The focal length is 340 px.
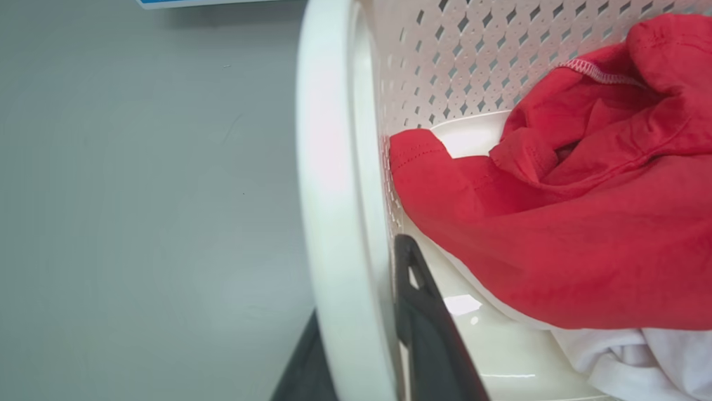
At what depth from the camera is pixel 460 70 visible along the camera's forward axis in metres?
0.19

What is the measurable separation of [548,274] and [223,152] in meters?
0.23

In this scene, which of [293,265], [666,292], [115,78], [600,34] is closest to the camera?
[666,292]

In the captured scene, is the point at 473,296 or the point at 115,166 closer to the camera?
the point at 473,296

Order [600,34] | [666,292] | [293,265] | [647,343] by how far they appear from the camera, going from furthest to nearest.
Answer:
[293,265] > [600,34] > [647,343] > [666,292]

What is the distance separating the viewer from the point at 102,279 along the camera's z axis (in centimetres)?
24.0

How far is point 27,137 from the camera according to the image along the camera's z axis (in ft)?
0.89

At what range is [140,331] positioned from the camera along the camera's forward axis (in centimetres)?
23.0

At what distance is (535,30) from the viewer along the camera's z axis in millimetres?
172

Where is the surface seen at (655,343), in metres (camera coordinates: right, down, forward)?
(0.140, 0.066, 0.141)

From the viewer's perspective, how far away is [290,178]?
259 mm

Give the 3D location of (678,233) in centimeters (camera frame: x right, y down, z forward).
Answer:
(13.3, 1.3, 12.9)

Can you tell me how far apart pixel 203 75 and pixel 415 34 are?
0.19 metres

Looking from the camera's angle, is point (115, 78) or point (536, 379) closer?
point (536, 379)

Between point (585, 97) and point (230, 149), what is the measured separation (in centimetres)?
23.6

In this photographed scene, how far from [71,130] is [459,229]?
0.30m

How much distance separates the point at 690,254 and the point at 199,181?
287 mm

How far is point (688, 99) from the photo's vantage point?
0.472 feet

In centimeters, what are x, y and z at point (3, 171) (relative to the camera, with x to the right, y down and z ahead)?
(-26.5, -2.2, 26.4)

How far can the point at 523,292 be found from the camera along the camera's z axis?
0.15 m

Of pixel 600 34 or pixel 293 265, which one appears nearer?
pixel 600 34

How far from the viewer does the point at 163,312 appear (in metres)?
0.23

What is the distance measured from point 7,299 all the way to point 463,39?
1.104ft
